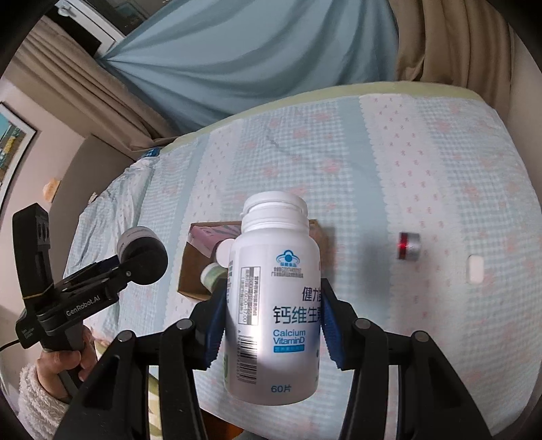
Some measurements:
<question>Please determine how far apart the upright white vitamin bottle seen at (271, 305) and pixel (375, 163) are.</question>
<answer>Roughly 456 mm.</answer>
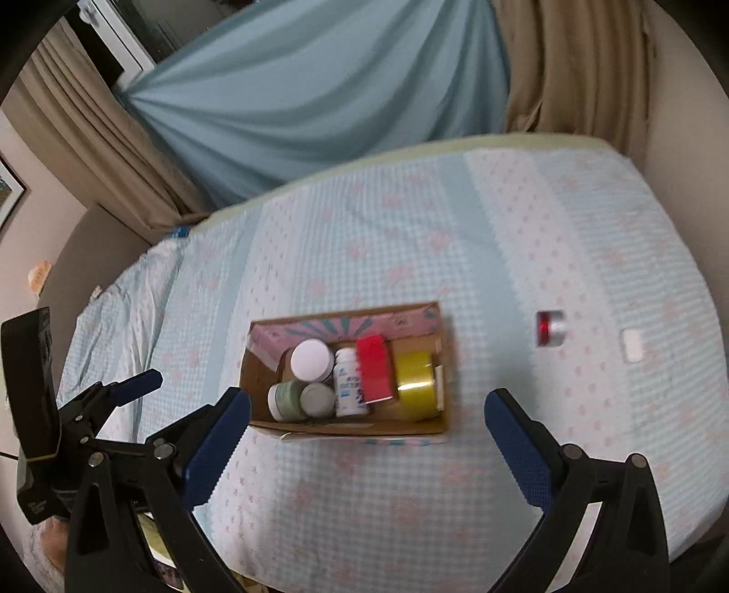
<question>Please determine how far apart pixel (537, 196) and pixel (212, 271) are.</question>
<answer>Roughly 862 mm.</answer>
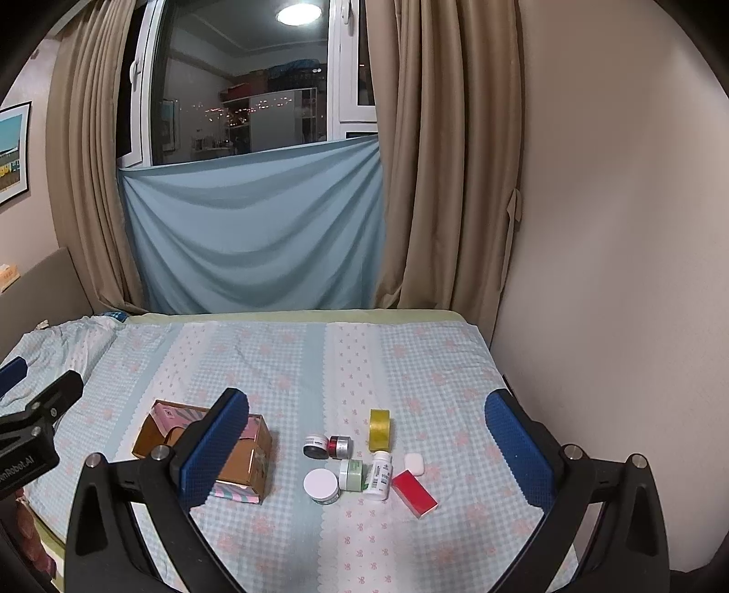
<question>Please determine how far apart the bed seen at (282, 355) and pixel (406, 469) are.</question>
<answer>Roughly 504 mm.</answer>
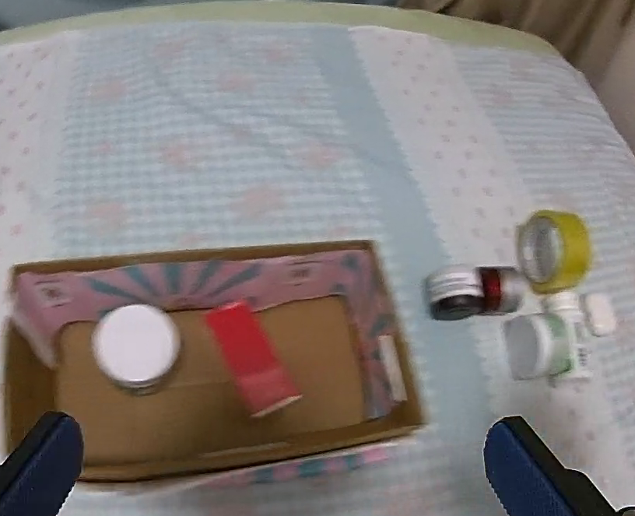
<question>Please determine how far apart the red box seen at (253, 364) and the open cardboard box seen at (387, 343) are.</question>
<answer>Roughly 119 mm.</answer>
